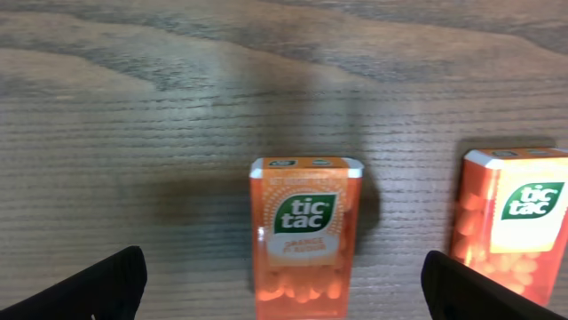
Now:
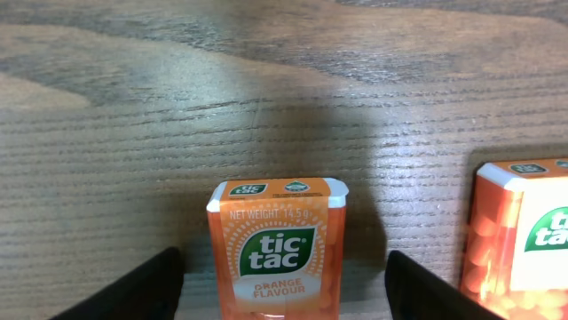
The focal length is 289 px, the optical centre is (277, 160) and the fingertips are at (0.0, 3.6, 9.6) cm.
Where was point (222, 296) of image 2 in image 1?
[256, 251]
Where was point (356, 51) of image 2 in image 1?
[371, 55]
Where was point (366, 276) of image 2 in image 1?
[370, 244]
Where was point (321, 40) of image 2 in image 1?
[345, 45]
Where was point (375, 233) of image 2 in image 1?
[380, 206]
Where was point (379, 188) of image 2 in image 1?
[385, 168]
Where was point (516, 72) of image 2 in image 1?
[495, 77]
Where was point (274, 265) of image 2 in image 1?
[302, 225]
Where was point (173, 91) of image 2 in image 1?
[223, 81]
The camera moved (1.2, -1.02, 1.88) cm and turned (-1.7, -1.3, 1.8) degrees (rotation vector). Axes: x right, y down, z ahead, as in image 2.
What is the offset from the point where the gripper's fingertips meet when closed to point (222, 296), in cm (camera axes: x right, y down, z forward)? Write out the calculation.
In image 1: (256, 251)
Lens distortion: small
Without the rotation = (256, 251) rotated by (1.7, 1.3, -1.8) degrees = (265, 242)
Shift in y = 242 − 296 = -54 px
Pixels from centre = 242 − 160 = 82 px
Depth = (focal length × move down − pixels from centre × move ahead) ÷ shift = (289 × (-1.02) − 82 × 1.88) ÷ (-54) = (-294.78 − 154.16) ÷ (-54) = -448.94 ÷ (-54) = 8.3 cm
Right of the camera = (x − centre x) × depth ÷ focal length = (222 − 277) × 8.3 ÷ 289 = -1.6 cm
Down from the camera = (y − centre y) × depth ÷ focal length = (296 − 160) × 8.3 ÷ 289 = 3.9 cm
From the fingertips = (right, down, depth) − fingertips = (-1.6, 3.9, 8.3) − (0.0, 3.6, 9.6) = (-1.6, 0.3, -1.3) cm
If I closed now, would that point be between the fingertips? yes
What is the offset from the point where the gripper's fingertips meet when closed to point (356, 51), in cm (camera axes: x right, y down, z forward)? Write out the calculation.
In image 1: (371, 55)
Lens distortion: small
Without the rotation = (371, 55) rotated by (1.7, 1.3, -1.8) degrees = (376, 41)
Shift in x = 376 − 356 = 20 px
Pixels from centre = 376 − 277 = 99 px
Depth = (focal length × move right − pixels from centre × move ahead) ÷ shift = (289 × 1.2 − 99 × 1.88) ÷ 20 = (346.8 − 186.12) ÷ 20 = 160.68 ÷ 20 = 8.0 cm
Right of the camera = (x − centre x) × depth ÷ focal length = (356 − 277) × 8.0 ÷ 289 = 2.2 cm
Down from the camera = (y − centre y) × depth ÷ focal length = (51 − 160) × 8.0 ÷ 289 = -3.0 cm
From the fingertips = (right, down, depth) − fingertips = (2.2, -3.0, 8.0) − (0.0, 3.6, 9.6) = (2.2, -6.6, -1.6) cm
If I closed now, would that point be between the fingertips? no
